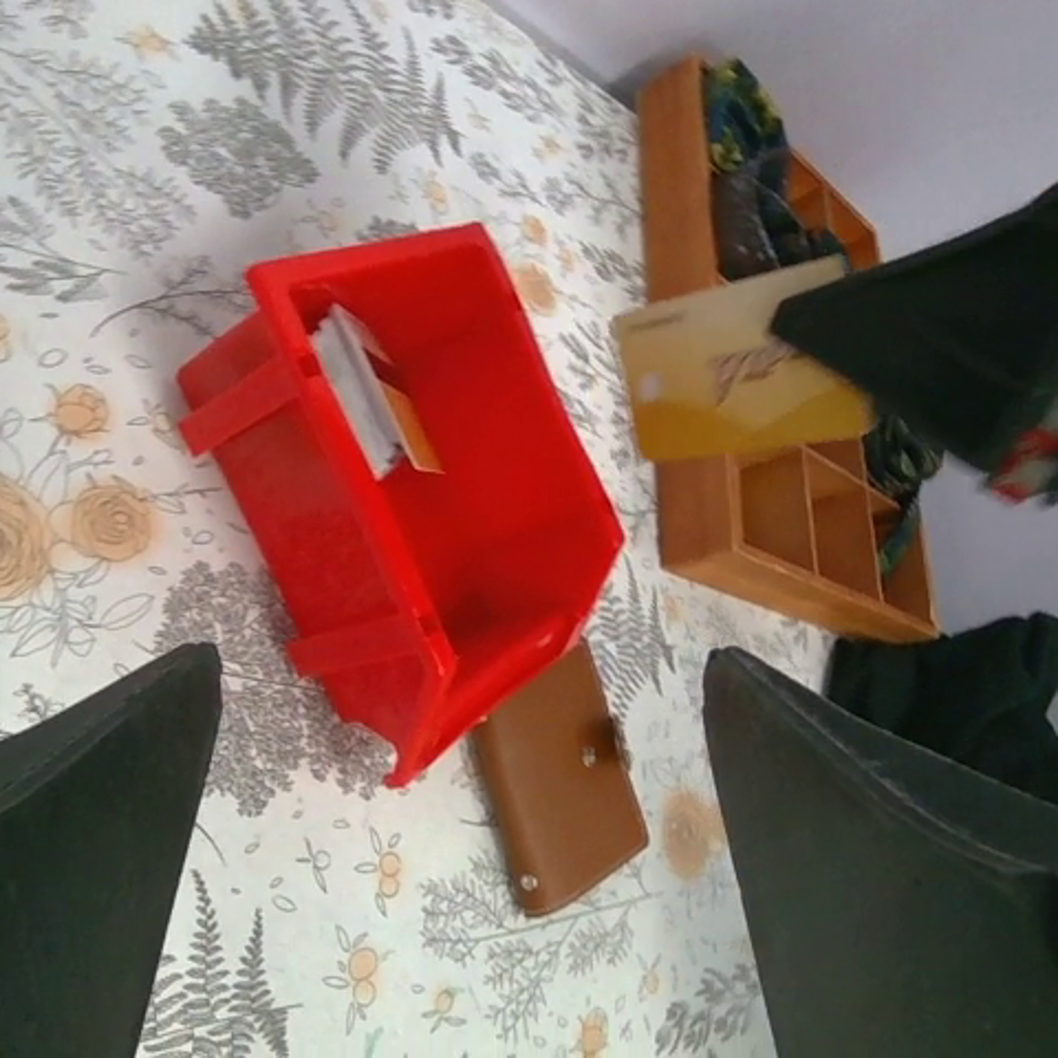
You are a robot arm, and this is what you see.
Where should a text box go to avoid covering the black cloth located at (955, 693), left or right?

left

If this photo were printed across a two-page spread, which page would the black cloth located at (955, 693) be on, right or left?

right

